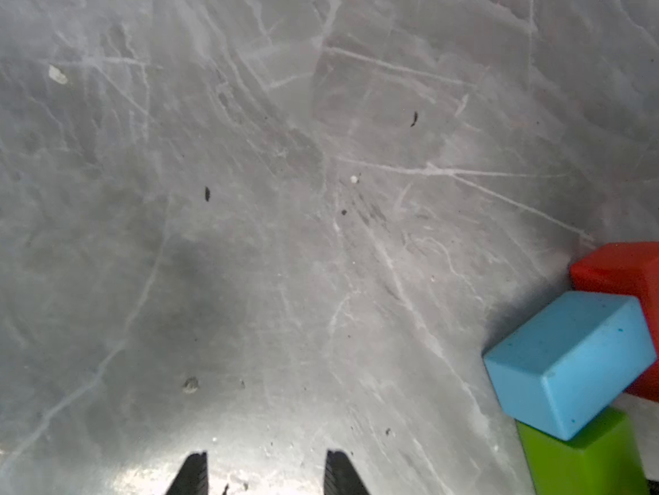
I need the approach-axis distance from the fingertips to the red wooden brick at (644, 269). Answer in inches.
approx. 2.9 in
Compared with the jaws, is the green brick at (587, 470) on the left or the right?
right
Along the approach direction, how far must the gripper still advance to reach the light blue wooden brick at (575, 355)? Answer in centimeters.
approx. 5.1 cm
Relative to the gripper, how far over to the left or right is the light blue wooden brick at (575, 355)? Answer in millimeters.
right by 112 mm
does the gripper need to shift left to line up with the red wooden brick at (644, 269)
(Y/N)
N
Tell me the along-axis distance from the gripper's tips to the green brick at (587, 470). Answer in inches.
approx. 1.3 in
